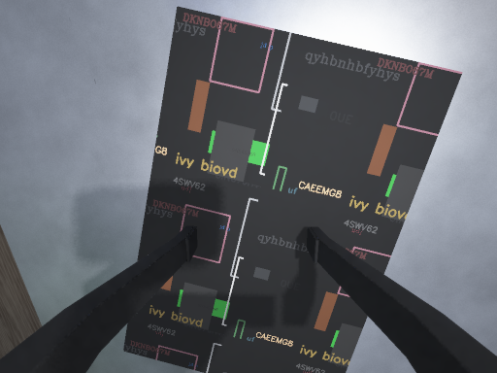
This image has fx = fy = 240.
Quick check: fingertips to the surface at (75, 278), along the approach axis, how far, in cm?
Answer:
3.6
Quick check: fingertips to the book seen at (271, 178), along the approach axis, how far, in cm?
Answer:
0.7
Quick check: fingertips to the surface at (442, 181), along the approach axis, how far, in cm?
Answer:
2.2
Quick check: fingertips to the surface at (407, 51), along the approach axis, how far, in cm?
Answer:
2.5
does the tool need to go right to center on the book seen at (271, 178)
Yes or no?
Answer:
yes
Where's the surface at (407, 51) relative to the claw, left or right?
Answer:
right
